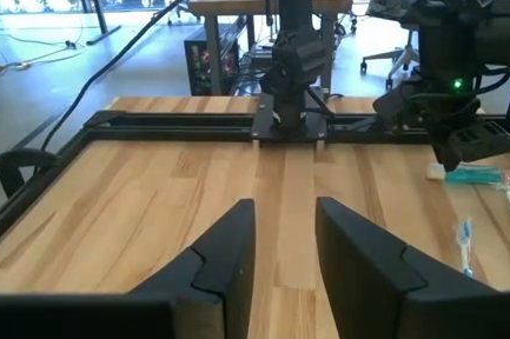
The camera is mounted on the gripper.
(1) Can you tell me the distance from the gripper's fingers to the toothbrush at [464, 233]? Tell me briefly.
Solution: Around 422 millimetres to the toothbrush at [464, 233].
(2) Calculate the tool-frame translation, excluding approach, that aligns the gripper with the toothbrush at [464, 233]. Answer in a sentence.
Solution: Move the gripper 237 millimetres to the right and 201 millimetres down.
